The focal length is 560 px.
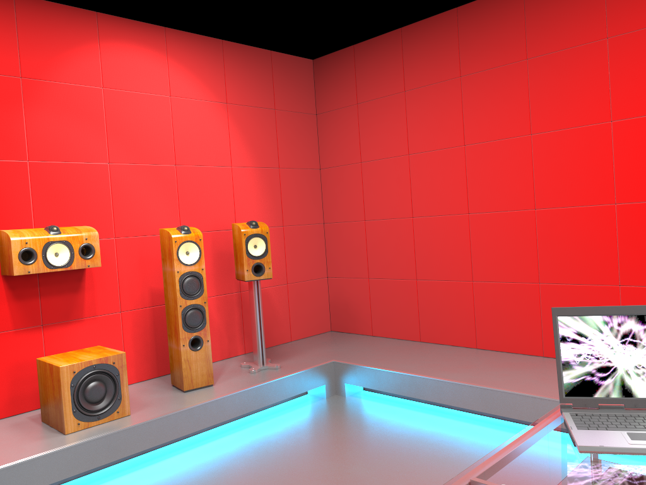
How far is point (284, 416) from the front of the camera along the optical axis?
3700mm

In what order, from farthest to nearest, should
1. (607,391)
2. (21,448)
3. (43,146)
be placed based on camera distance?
(43,146)
(21,448)
(607,391)

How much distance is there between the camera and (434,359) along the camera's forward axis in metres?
3.92

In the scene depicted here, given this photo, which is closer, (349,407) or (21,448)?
(21,448)

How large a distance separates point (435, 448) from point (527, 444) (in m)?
1.80

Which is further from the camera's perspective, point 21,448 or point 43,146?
point 43,146

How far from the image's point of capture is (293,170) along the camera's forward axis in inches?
193

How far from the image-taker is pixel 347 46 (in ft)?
15.8

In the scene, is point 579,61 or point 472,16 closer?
point 579,61

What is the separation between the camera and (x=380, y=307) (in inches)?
188

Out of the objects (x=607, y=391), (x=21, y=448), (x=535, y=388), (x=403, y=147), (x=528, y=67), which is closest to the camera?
(x=607, y=391)

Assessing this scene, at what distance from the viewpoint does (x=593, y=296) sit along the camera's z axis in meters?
3.54

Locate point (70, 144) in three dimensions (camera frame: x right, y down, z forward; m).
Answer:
(-1.60, -0.62, 3.56)

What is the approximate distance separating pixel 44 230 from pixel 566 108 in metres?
3.29

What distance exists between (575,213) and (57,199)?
10.7 ft

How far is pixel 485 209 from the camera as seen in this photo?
13.2 feet

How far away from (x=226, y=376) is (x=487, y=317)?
1.91 m

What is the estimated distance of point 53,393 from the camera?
9.76 feet

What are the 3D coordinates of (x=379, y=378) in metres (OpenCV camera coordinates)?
(0.38, 0.92, 3.78)

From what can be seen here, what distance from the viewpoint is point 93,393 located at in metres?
3.01

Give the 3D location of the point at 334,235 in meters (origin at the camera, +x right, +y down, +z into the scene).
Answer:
(0.11, -0.07, 5.08)

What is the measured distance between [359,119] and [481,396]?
2547 mm

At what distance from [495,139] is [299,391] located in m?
2.22
